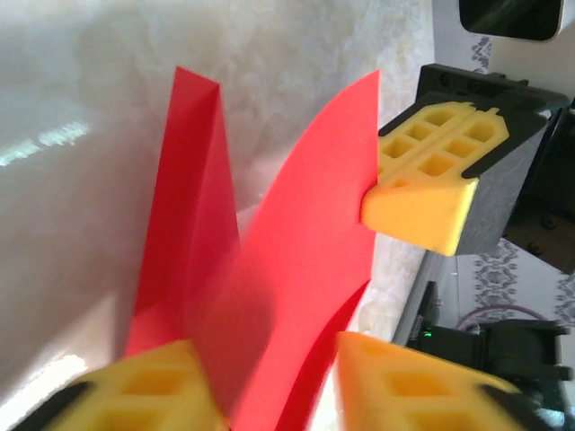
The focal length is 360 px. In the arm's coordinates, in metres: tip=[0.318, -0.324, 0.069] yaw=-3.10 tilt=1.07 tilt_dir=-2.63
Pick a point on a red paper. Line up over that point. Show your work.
Red paper: at (192, 231)
Going straight down, the gripper lands at: (163, 316)
Gap right in the image ≈ 0.001 m
Gap up in the image ≈ 0.029 m
Image right, in the arm's axes = (cos(yaw), sin(yaw)) = (cos(-3.10), sin(-3.10)) = (-0.999, -0.042)
Image up, in the arm's axes = (-sin(yaw), cos(yaw)) = (0.042, -0.999)
Move = gap right × image right + gap up × image up = 0.001 × (-0.999, -0.042) + 0.029 × (0.042, -0.999) = (0.000, -0.029) m
Target = tip + move = (0.318, -0.324) + (0.000, -0.029) = (0.318, -0.353) m
Length of the move = √(0.000² + (-0.029)²) = 0.029 m
Lined up before moving (within 0.02 m)? 0.029 ≥ 0.02, so no
